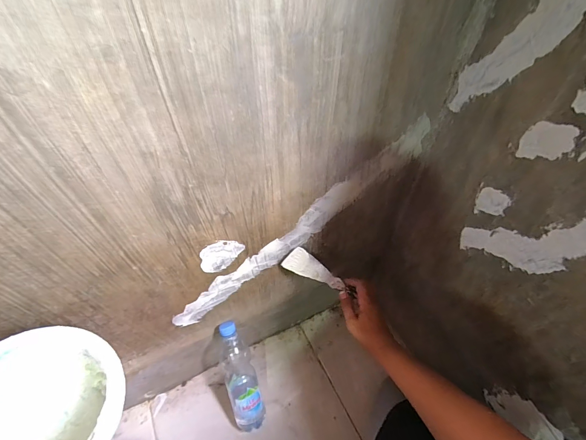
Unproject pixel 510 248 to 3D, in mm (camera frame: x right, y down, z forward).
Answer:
(318, 42, 439)

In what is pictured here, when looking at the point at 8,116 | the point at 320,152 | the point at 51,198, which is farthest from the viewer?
the point at 320,152

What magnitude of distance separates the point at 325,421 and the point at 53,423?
535 millimetres

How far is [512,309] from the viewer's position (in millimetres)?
472

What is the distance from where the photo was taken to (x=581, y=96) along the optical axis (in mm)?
307

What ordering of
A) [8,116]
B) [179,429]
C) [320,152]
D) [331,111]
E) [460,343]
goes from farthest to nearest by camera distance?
1. [179,429]
2. [460,343]
3. [320,152]
4. [331,111]
5. [8,116]

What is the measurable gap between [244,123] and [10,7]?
0.620ft

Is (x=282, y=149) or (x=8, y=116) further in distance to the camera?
(x=282, y=149)

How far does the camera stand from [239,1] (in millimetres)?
250

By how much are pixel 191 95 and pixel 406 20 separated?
0.248 metres

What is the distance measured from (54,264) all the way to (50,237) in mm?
44

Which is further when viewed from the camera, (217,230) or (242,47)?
(217,230)

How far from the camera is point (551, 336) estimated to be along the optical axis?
0.426m

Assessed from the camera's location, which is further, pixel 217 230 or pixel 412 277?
pixel 412 277

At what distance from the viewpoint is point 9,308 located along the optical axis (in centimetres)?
34.9

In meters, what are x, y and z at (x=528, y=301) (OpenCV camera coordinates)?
(0.347, 0.120, 0.441)

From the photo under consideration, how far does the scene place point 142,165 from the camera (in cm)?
30.6

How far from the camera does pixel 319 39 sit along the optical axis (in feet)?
0.988

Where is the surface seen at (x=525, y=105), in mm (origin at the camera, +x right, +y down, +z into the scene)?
(277, -136, 358)

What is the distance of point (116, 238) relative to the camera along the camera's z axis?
35.3cm

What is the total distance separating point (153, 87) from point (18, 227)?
0.619 ft

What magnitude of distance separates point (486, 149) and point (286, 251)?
349mm

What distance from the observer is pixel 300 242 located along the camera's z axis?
54.5 cm
